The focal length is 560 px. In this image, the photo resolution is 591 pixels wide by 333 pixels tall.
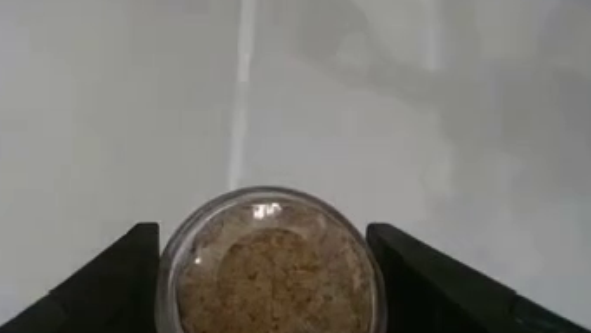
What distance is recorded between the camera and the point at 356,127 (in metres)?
0.318

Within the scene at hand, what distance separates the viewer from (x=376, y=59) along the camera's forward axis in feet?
1.094

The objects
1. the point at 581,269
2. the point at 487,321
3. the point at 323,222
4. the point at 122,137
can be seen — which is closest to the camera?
the point at 487,321

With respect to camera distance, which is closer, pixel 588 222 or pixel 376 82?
pixel 588 222

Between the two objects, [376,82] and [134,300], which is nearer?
[134,300]

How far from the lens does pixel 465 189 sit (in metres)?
0.303

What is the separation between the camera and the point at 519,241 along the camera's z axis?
292mm

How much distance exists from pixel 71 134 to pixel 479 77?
237 mm

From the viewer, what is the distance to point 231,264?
0.291 ft

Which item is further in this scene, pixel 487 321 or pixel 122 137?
pixel 122 137

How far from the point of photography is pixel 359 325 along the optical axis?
8.9cm

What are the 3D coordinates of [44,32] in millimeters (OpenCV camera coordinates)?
(-168, -90, 352)

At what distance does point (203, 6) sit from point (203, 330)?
30.1 cm

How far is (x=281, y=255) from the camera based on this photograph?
0.294 feet

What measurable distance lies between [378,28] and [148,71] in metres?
0.142

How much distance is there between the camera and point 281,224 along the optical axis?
0.300 ft

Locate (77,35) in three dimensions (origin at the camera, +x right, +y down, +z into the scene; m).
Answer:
(-0.143, -0.086, 0.350)

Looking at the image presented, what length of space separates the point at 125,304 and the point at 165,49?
0.955 ft

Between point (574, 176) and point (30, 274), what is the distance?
0.949ft

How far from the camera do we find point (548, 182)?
303mm

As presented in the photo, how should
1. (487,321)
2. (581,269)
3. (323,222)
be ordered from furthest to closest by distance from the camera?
(581,269)
(323,222)
(487,321)

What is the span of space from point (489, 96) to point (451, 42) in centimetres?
3.9

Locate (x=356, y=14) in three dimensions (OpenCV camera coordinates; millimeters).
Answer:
(35, -92, 346)
